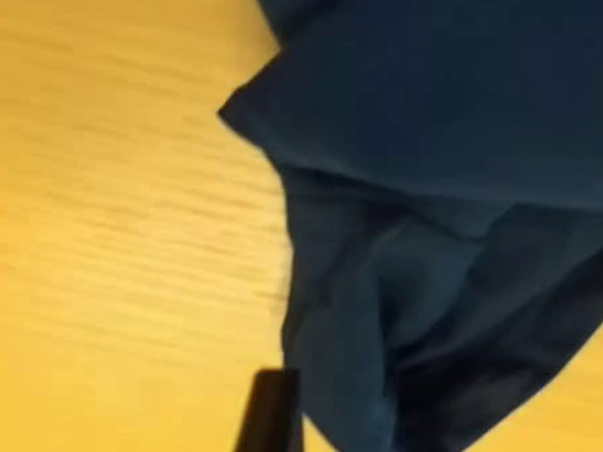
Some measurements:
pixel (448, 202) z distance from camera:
248 millimeters
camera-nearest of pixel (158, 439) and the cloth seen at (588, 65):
the cloth seen at (588, 65)
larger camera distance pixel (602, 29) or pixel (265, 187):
pixel (265, 187)
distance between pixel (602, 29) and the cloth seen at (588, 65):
8 millimeters
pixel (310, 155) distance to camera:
228 millimeters
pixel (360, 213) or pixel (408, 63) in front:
pixel (408, 63)
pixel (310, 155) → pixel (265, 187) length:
48 millimeters
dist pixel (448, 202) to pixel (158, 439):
130 millimeters
